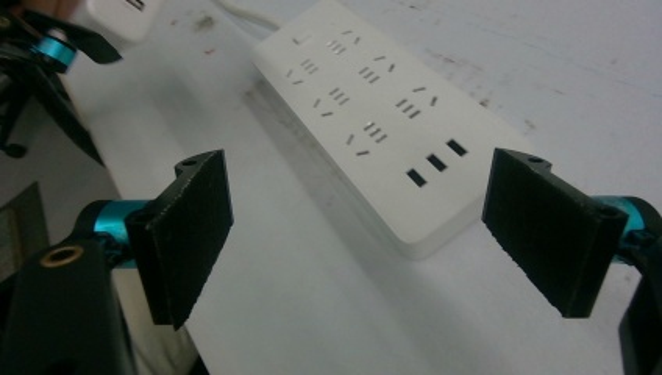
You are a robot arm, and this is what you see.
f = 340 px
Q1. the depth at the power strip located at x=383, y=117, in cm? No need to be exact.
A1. 21 cm

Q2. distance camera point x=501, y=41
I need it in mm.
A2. 249 mm

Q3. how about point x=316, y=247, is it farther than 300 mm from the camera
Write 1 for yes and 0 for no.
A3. 0

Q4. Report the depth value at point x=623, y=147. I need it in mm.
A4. 189 mm

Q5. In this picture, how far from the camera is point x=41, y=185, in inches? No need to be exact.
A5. 62 in

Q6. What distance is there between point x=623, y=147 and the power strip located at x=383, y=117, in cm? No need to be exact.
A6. 14 cm

